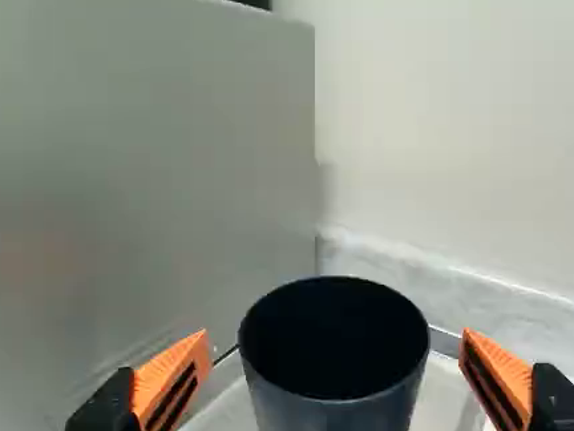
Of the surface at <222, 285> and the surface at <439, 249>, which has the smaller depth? The nearer one is the surface at <222, 285>.
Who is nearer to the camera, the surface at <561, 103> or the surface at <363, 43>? The surface at <561, 103> is closer to the camera.
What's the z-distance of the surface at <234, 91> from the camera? Maybe 272 mm.
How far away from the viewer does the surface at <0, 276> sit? 178 mm, roughly.
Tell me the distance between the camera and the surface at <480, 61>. Maybe 302 mm.
